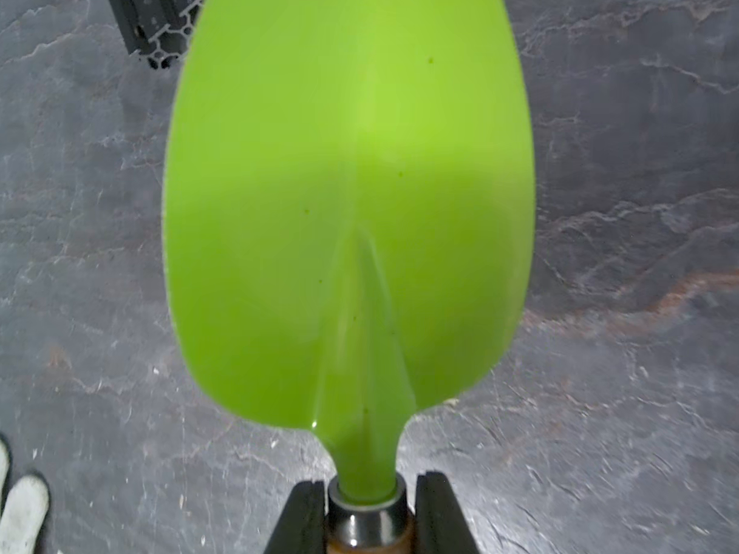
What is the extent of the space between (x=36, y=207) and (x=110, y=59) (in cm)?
9.5

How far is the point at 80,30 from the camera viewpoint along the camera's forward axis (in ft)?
0.77

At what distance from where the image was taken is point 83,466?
0.24m

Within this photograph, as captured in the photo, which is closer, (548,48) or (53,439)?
(548,48)

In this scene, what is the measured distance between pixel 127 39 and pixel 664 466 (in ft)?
0.96

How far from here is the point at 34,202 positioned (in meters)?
0.25

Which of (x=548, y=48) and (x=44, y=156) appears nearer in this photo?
(x=548, y=48)

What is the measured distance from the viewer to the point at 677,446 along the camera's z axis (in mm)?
152

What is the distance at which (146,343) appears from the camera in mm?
223

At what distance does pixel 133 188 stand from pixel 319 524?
0.21 metres

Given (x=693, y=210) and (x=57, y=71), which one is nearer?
(x=693, y=210)

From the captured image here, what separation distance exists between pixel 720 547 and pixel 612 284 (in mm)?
96

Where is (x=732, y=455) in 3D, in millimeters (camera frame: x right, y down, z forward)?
(131, 60, 147)

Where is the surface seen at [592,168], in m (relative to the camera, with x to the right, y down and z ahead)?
(0.086, -0.039, 0.159)

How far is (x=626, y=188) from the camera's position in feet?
0.51

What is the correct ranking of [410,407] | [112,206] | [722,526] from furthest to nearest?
[112,206] > [722,526] > [410,407]

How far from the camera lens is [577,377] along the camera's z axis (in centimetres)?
16.1

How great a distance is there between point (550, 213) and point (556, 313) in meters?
0.04

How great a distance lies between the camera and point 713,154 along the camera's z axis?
148mm

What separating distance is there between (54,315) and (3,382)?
0.06 meters

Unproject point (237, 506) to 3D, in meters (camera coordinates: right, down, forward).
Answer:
(-0.067, 0.109, 0.206)

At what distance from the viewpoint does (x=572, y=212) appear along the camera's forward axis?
6.36 inches

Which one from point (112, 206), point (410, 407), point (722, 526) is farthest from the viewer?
point (112, 206)
